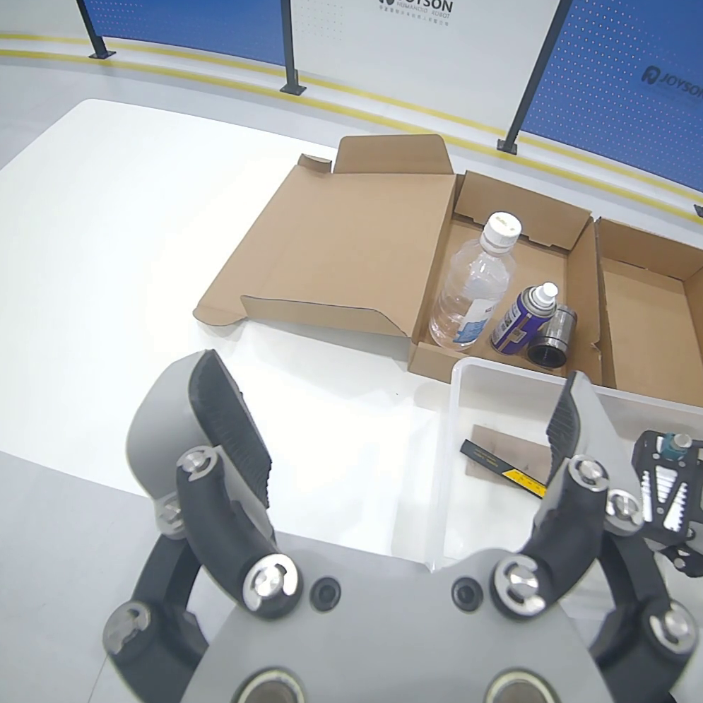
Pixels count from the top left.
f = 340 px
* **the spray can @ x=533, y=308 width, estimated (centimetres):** 3.8
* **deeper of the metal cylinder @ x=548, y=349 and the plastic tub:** metal cylinder
